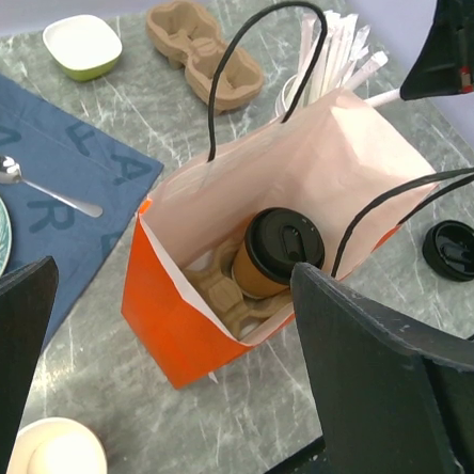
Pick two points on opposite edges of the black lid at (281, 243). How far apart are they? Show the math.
Physical span: about 7.8 cm
Edge pixels: (251, 260), (315, 226)
Span in the image = sqrt((315 - 251)^2 + (260 - 226)^2) = 72 px
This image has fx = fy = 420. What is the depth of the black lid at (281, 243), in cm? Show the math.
Depth = focal length * physical span / span in the image = 420 * 7.8 / 72 = 45.5 cm
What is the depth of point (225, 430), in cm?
46.1
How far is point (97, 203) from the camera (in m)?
0.551
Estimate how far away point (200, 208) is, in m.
0.376
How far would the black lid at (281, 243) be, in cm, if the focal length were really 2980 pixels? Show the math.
Depth = focal length * physical span / span in the image = 2980 * 7.8 / 72 = 322.8 cm
